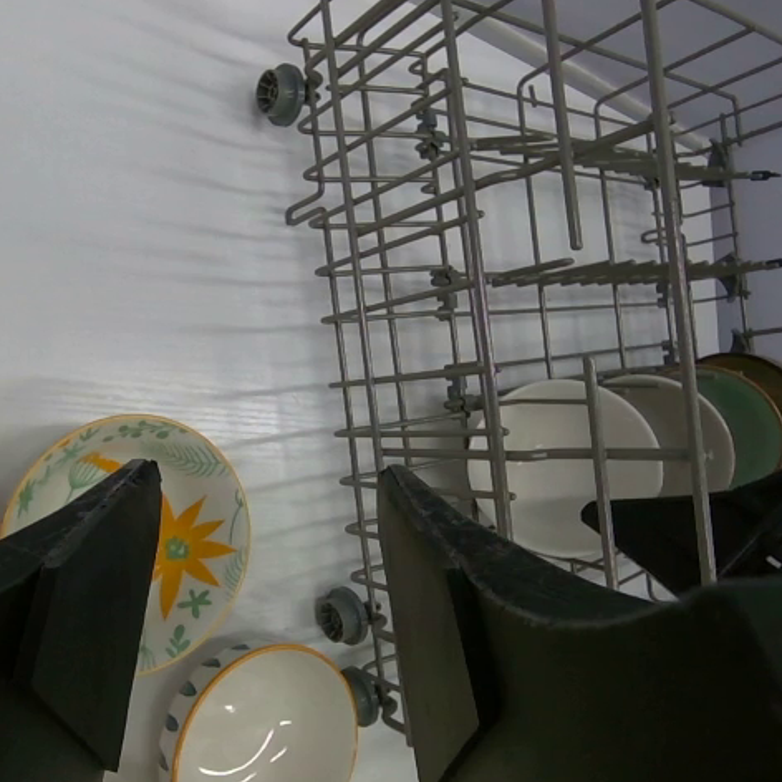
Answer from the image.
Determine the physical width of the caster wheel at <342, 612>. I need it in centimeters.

I'd say 3.1 centimetres.

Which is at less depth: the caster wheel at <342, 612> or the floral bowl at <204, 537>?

The floral bowl, it seems.

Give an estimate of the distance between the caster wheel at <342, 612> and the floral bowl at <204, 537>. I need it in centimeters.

Looks like 11.4 centimetres.

